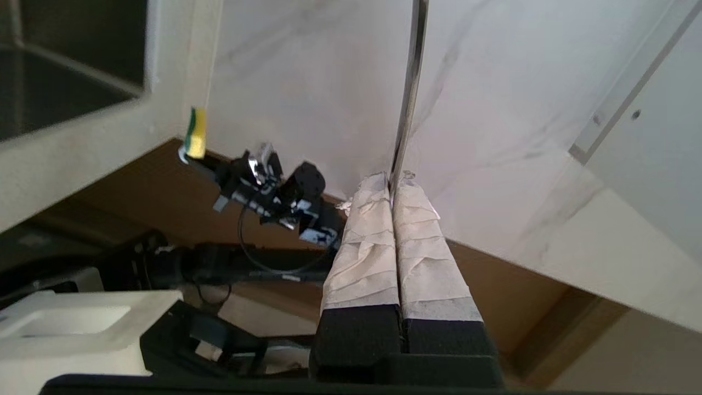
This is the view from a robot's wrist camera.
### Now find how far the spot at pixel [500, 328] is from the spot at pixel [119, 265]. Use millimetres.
1573 mm

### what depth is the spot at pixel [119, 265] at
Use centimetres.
It's 68.3 cm away.

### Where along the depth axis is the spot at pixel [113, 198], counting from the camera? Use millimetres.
I'd estimate 1541 mm.

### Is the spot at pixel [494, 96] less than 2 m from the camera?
yes

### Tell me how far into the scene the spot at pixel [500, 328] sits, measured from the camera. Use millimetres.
The depth is 1661 mm.

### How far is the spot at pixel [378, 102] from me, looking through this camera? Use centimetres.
That's 71.0 cm.

